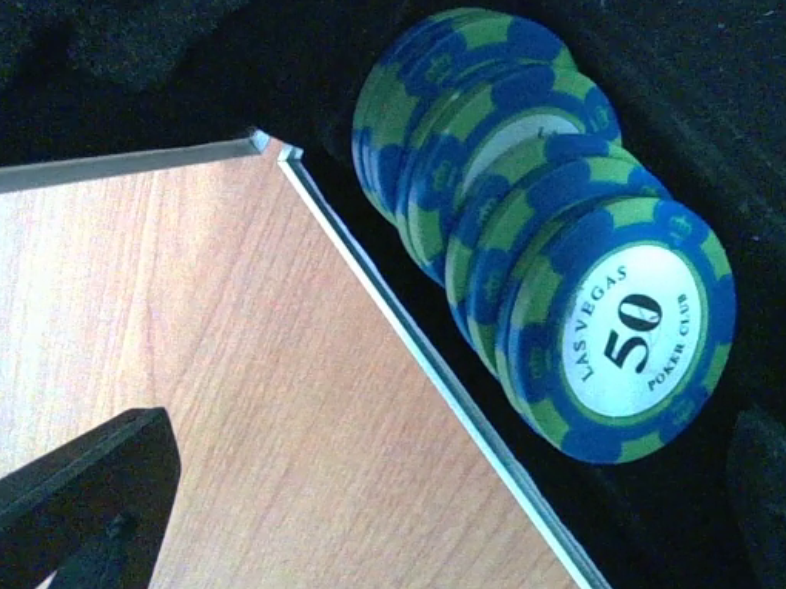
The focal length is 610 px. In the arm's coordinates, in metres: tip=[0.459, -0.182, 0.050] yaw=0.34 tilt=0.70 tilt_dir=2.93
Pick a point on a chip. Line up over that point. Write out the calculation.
Chip: at (624, 306)
Going straight down, the gripper lands at: (516, 405)
Error right in the picture ≈ 0.024 m
Error up in the picture ≈ 0.024 m
Picture right, in the arm's axes = (cos(yaw), sin(yaw)) = (cos(0.34), sin(0.34)) = (0.943, 0.333)
Picture up, in the arm's axes = (-sin(yaw), cos(yaw)) = (-0.333, 0.943)
Move = error right · picture right + error up · picture up = 0.024 · (0.943, 0.333) + 0.024 · (-0.333, 0.943) = (0.015, 0.031) m
Goal = tip + move = (0.459, -0.182) + (0.015, 0.031) = (0.474, -0.151) m
Length of the move = √(0.015² + 0.031²) = 0.034 m
Lined up before moving (within 0.02 m)? 0.034 ≥ 0.02, so no
